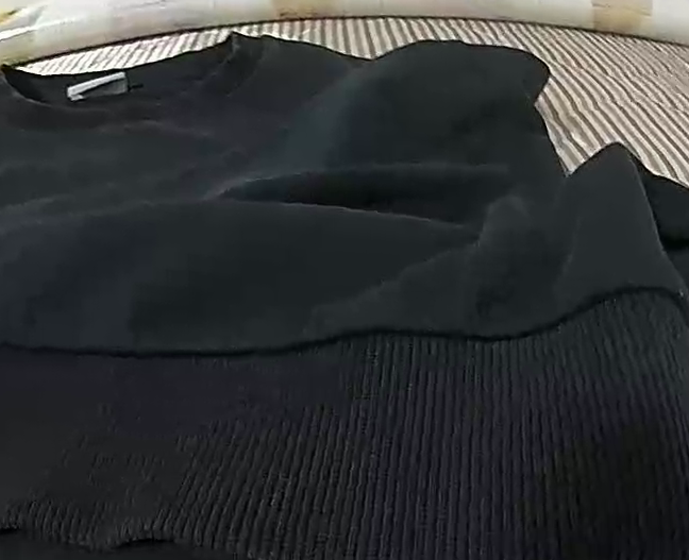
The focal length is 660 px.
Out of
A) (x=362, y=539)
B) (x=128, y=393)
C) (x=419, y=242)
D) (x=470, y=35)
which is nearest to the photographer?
(x=362, y=539)

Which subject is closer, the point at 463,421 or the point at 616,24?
the point at 463,421

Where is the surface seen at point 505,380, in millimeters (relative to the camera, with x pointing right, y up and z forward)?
(27, -16, 107)

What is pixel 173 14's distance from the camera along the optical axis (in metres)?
0.455

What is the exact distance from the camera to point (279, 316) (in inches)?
4.98

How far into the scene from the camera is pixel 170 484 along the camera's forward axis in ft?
0.326

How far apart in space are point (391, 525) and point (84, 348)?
0.072 m

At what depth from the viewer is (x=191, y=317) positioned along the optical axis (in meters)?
0.127

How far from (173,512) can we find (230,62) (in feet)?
0.893

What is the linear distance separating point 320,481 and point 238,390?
2.5 cm

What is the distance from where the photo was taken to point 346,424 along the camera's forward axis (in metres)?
0.105

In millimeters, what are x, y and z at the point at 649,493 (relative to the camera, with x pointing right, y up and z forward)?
(46, -30, 87)

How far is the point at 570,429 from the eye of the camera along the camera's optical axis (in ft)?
0.320

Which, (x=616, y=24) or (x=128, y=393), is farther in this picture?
(x=616, y=24)

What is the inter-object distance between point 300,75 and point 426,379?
22.8 cm

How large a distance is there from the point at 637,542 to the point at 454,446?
3.2 cm

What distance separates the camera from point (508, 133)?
0.806ft

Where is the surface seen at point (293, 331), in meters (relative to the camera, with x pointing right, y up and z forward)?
(-0.009, -0.010, 0.123)

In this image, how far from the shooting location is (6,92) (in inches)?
12.81

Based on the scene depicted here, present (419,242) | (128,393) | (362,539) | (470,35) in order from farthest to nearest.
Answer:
(470,35) > (419,242) > (128,393) > (362,539)

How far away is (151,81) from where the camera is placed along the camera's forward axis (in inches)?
12.99

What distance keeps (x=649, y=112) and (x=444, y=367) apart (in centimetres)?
28.7

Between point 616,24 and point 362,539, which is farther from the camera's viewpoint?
point 616,24
